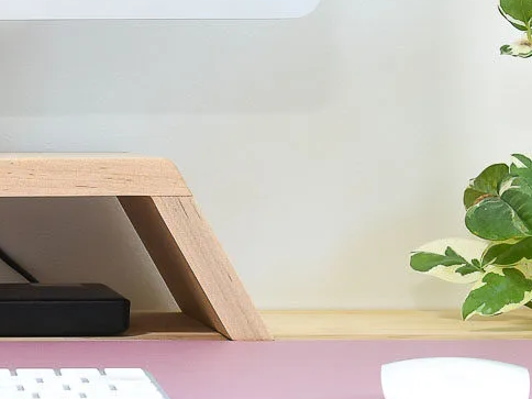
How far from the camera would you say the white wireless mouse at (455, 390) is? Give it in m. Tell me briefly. It's about 0.925 m away.
